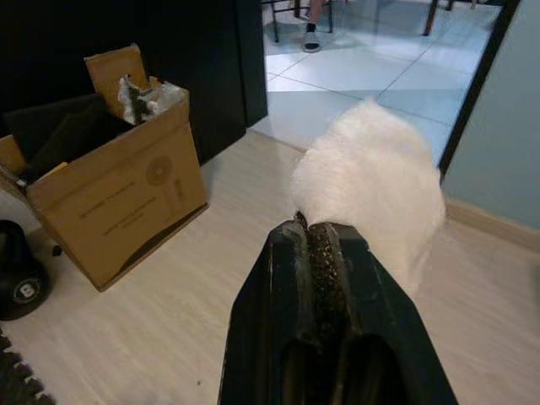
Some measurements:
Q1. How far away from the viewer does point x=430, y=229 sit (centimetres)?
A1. 12.7 centimetres

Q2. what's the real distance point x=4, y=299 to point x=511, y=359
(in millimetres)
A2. 1247 millimetres

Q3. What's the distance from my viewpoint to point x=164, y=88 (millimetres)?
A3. 836 millimetres

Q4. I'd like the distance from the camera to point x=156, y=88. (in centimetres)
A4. 84.1 centimetres

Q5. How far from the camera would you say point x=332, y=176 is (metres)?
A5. 0.100 metres

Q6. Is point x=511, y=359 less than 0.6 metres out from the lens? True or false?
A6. false

